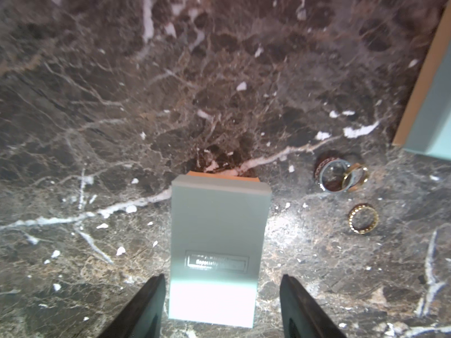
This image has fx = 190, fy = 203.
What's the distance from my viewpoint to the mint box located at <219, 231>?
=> The mint box located at <219, 231> has a depth from the camera of 9.8 cm.
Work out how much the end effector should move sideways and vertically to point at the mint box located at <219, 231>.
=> The gripper is lined up with the mint box located at <219, 231> once it moves 0.2 cm left and 1.9 cm up.
